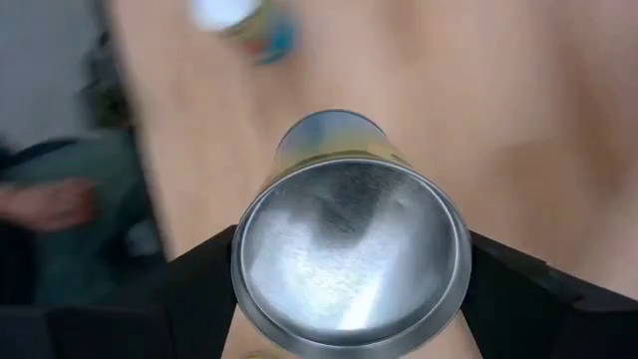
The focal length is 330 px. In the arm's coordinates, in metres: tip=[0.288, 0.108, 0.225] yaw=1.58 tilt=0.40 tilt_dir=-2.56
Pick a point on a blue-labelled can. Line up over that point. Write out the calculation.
Blue-labelled can: pixel (348, 261)
Spot straight below the gripper: (349, 237)
Error right in the picture ~ 0.003 m
Error up in the picture ~ -0.002 m
Picture right, in the arm's axes = (cos(yaw), sin(yaw)) = (cos(1.58), sin(1.58)) = (-0.009, 1.000)
Picture up, in the arm's axes = (-sin(yaw), cos(yaw)) = (-1.000, -0.009)
Move = error right * picture right + error up * picture up = 0.003 * (-0.009, 1.000) + (-0.002) * (-1.000, -0.009) = (0.002, 0.003) m
Goal = tip + move = (0.288, 0.108) + (0.002, 0.003) = (0.290, 0.111) m
Length of the move = sqrt(0.002**2 + 0.003**2) = 0.004 m
Lined up already (within 0.02 m)? 0.004 < 0.02, so yes
